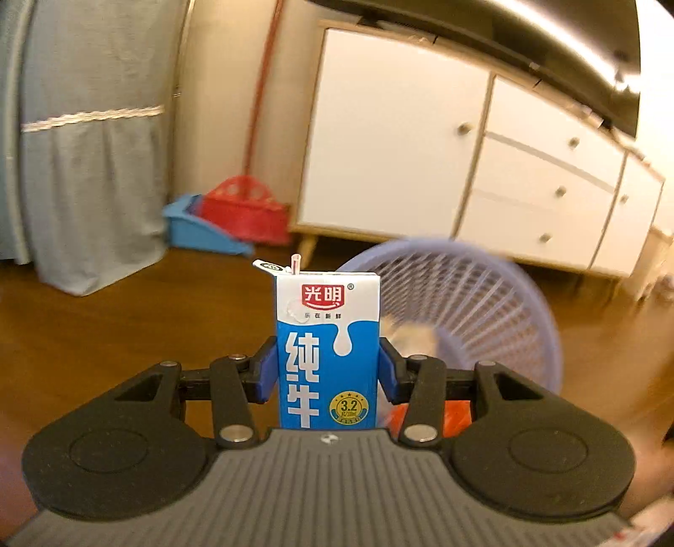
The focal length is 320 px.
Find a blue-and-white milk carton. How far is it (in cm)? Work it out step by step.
Position in the image: (326, 349)
Endpoints: (276, 342), (378, 342)
Apparent size = 378 - 276 = 102 px
True size: about 4.3 cm
Distance = focal length * true size / apparent size = 320 * 4.3 / 102 = 13.5 cm
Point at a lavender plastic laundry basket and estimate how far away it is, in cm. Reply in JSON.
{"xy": [505, 303], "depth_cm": 26.1}
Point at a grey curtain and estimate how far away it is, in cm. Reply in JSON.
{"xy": [92, 147], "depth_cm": 47.0}
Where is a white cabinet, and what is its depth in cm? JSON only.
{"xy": [463, 147], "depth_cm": 63.5}
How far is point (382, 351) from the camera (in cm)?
12.7
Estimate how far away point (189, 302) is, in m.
0.588
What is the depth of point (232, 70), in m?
0.771
